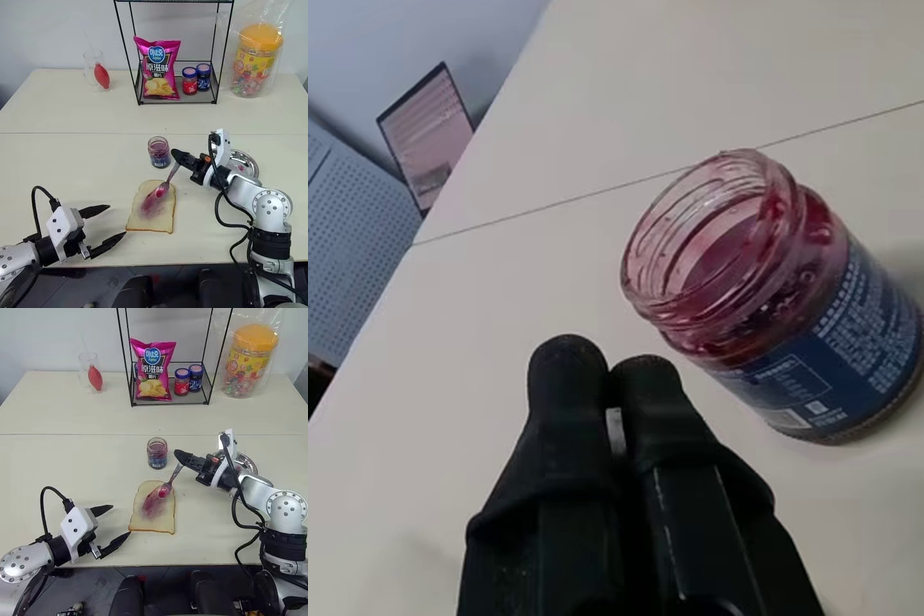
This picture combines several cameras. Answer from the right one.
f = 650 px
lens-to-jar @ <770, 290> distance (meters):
0.16
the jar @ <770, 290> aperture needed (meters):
0.05
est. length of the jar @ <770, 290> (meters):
0.09
